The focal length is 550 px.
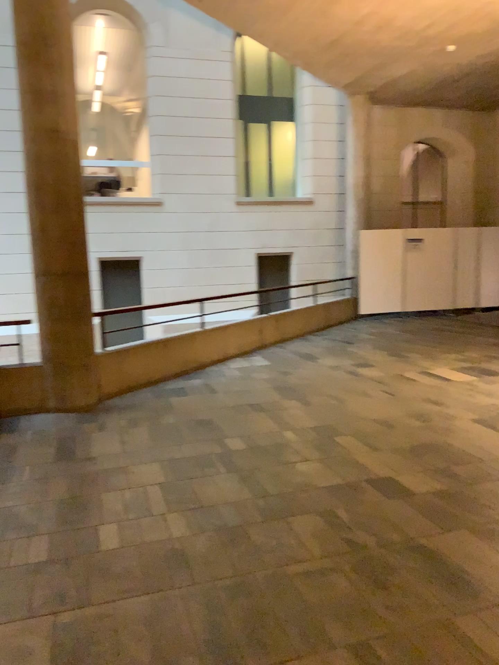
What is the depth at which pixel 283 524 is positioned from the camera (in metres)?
3.08

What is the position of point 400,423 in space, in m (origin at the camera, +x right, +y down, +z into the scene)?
(1.29, 0.80, 4.74)

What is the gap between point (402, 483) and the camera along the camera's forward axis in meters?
3.58

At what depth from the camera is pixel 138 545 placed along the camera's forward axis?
9.55 feet

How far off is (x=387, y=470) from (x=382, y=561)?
3.74 ft

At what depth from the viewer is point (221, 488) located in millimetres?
3572

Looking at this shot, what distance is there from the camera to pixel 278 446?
4309 mm

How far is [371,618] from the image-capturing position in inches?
90.5

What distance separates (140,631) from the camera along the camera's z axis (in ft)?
7.39

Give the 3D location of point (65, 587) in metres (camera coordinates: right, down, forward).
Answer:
(-0.87, 1.20, 2.57)

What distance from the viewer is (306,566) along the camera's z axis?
2678mm

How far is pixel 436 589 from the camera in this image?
2.47m

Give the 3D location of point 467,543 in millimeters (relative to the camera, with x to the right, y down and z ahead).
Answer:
(1130, 1105, 2855)

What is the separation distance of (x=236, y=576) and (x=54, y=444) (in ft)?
8.12

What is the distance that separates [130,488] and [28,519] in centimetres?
64
